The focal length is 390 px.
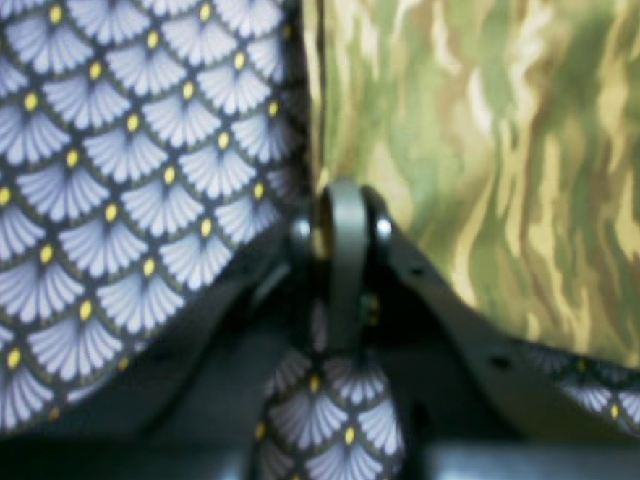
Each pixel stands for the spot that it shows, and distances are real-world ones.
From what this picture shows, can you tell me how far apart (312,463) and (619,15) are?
26.7 cm

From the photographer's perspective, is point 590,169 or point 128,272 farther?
point 590,169

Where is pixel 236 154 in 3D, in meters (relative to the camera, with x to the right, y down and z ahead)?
(-0.038, -0.039, 0.178)

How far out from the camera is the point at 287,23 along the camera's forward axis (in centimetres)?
19.3

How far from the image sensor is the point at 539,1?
193mm

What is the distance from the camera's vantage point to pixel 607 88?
7.88 inches

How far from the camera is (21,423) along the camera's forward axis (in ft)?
0.484

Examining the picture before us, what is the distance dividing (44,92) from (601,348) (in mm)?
274

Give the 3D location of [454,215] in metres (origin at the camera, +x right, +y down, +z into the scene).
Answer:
(0.059, -0.011, 0.172)

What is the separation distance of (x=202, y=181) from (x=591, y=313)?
0.191m

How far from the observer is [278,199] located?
0.177m

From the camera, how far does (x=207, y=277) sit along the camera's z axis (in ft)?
0.546

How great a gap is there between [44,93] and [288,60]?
0.107 metres

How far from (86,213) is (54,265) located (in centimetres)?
2.4

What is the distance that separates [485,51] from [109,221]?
189 mm

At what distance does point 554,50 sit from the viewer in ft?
0.628

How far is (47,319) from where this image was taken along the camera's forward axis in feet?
0.507

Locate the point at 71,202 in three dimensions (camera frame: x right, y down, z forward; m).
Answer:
(-0.102, -0.016, 0.163)

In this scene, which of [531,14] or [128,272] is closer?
[128,272]

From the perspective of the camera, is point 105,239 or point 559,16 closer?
point 105,239

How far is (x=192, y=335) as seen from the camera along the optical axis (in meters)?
0.068
